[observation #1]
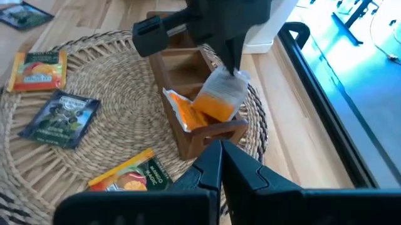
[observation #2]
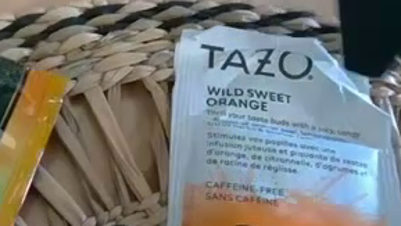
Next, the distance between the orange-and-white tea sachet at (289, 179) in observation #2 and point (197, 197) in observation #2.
Estimated: 24 millimetres.
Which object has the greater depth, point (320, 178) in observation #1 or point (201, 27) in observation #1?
That's point (320, 178) in observation #1.
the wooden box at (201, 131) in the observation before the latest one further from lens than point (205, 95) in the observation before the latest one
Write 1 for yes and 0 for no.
0
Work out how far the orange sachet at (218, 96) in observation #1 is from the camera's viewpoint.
Depth: 257 millimetres.
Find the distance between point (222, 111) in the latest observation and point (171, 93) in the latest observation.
I get 15 millimetres.
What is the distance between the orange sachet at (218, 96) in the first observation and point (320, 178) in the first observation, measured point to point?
Roughly 183 millimetres.
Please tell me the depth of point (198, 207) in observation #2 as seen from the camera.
It's roughly 109 millimetres from the lens.
